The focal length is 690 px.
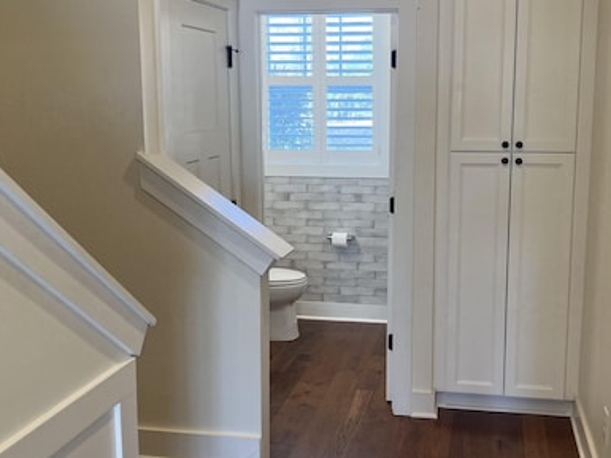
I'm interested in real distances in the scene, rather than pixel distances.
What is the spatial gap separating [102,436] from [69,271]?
1.24 ft

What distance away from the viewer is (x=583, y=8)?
2.97 metres

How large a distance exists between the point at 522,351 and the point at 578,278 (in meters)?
0.45

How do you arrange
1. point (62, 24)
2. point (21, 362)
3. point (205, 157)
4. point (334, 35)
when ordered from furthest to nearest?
point (334, 35), point (205, 157), point (62, 24), point (21, 362)

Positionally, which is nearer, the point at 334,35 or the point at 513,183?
the point at 513,183

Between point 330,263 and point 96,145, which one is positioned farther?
point 330,263

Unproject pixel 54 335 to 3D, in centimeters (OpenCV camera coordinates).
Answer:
(-42, 18, 120)

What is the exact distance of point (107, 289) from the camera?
4.31 ft

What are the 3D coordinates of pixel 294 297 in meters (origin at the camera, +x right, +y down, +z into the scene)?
(-0.06, 0.43, 4.44)

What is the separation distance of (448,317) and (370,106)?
1902mm

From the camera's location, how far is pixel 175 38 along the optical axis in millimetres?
2693

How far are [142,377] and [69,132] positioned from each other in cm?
96

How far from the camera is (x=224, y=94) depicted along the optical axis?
10.5 feet

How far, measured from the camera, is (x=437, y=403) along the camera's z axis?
11.4 ft

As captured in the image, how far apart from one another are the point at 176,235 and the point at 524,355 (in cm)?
180

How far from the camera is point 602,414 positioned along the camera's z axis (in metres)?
2.63

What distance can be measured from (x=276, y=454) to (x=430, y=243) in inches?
46.6

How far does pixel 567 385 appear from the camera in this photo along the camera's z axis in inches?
129

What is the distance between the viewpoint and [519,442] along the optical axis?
312 cm

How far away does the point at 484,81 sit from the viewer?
312cm

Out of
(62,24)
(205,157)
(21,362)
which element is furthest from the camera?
(205,157)

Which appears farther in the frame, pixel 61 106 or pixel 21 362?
pixel 61 106

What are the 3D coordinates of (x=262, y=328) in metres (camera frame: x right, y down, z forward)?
(-0.15, 0.37, 2.57)
